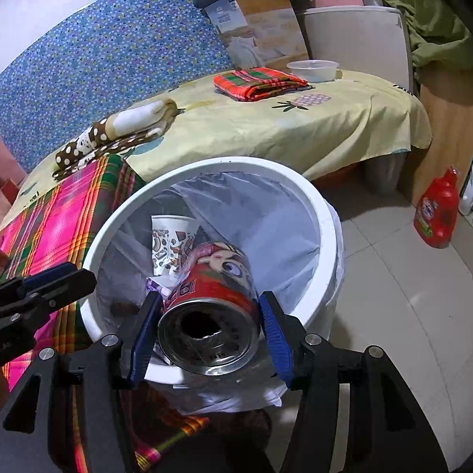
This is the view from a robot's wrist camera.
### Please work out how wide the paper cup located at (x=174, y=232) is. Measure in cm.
Around 5.2 centimeters across.

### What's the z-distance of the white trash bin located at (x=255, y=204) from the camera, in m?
Close to 0.266 meters.

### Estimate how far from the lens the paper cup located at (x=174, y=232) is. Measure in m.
Roughly 0.274 meters from the viewpoint.

